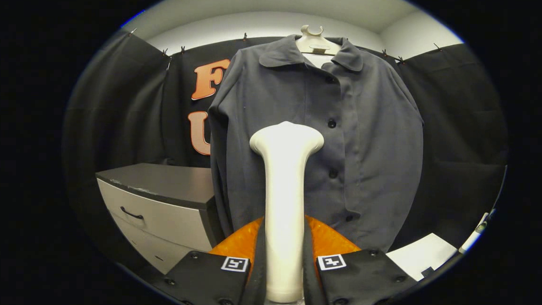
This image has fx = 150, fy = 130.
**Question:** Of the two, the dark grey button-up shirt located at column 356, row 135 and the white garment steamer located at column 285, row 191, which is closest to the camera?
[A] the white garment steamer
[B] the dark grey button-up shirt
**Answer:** [A] the white garment steamer

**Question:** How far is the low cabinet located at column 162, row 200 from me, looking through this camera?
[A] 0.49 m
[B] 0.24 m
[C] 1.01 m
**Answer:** [B] 0.24 m

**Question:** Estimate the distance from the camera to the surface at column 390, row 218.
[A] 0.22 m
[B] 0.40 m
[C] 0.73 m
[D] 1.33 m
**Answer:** [A] 0.22 m

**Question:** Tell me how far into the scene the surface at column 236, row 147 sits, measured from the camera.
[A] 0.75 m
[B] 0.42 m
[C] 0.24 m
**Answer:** [C] 0.24 m

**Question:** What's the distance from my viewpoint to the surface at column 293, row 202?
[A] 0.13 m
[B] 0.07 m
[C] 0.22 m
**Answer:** [A] 0.13 m

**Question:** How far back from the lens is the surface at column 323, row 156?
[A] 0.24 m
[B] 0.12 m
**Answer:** [A] 0.24 m

